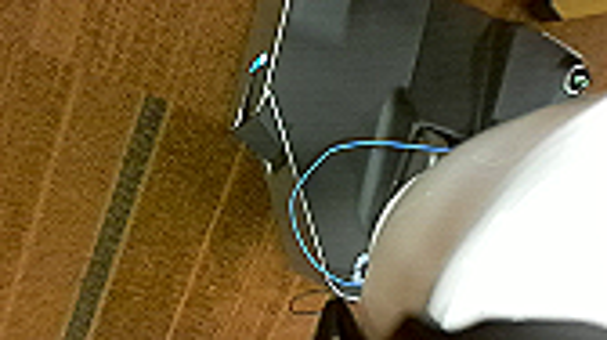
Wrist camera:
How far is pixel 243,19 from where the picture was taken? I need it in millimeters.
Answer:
708 millimeters
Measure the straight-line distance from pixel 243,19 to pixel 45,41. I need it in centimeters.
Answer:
38.1 centimeters
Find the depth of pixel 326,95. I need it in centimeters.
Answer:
48.1 centimeters
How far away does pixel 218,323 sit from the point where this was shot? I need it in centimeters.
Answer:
87.6 centimeters
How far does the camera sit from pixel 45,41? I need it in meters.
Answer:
0.622 meters
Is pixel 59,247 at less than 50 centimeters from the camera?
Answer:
no
